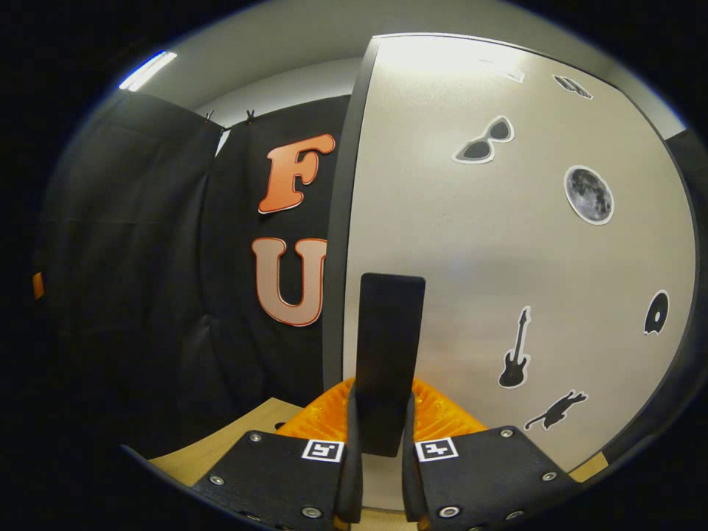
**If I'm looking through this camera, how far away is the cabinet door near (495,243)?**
130 mm.

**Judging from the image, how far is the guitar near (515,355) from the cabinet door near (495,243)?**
87 mm.

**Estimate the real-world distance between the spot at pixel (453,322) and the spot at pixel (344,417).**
93 mm.

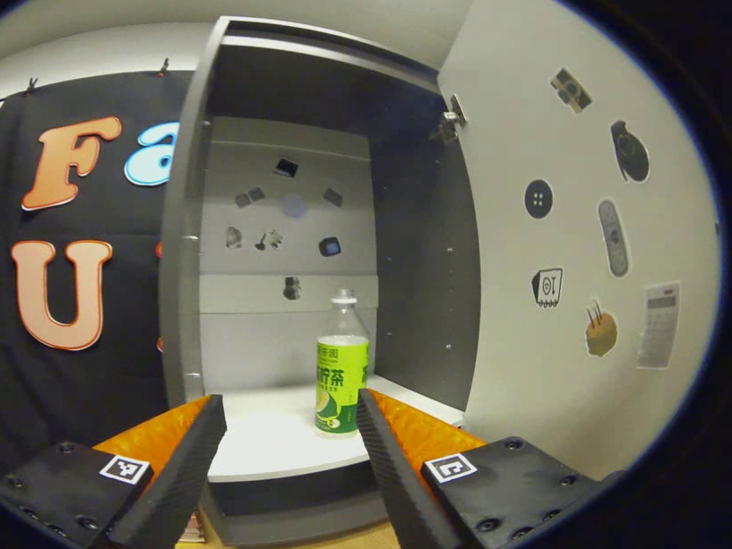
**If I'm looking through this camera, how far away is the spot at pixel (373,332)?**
602 mm.

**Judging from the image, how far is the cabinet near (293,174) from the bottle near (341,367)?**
443 mm.

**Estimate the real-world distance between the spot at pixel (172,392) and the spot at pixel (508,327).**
361 mm.

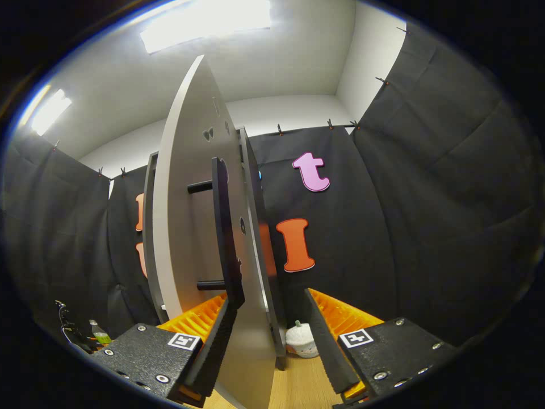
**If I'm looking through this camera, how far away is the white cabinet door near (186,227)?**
135 mm.

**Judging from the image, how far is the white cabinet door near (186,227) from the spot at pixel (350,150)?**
1144 mm.

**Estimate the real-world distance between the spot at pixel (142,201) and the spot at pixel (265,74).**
2010 mm.

